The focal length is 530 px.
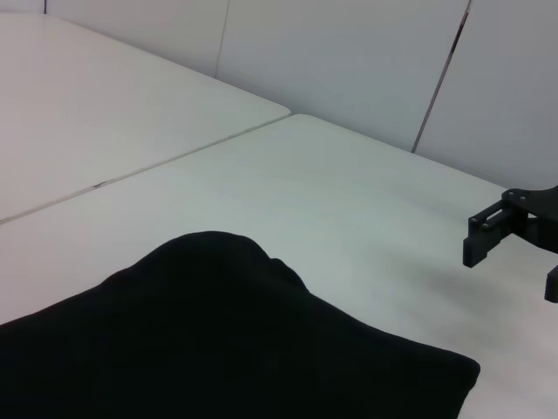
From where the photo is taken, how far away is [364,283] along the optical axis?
469mm

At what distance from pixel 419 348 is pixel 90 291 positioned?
238 millimetres

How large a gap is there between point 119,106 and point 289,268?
1.314 feet

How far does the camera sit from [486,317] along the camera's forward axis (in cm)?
46.5

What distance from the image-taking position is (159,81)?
861 mm

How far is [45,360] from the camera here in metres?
0.311

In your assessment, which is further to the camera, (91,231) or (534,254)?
(534,254)

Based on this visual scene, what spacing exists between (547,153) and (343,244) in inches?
17.17

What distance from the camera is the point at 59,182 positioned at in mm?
499

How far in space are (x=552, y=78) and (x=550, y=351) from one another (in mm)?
458

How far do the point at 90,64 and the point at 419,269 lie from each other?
0.615 m

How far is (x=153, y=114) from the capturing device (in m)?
0.720

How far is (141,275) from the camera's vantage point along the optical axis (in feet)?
1.285

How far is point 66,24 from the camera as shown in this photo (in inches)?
40.87

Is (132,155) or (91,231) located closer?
(91,231)

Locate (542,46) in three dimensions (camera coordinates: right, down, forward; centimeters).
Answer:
(37.2, -23.0, 74.0)

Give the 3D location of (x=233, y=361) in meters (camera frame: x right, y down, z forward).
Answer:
(-0.025, 0.095, 0.341)

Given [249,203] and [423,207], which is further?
[423,207]

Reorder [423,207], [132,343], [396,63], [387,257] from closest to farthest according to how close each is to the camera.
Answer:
1. [132,343]
2. [387,257]
3. [423,207]
4. [396,63]

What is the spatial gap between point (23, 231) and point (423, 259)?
365 millimetres

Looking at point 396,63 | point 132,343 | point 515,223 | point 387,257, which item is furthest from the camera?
point 396,63

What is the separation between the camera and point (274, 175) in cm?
63.6

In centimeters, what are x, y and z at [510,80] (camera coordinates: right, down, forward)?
(34.1, -19.0, 77.1)
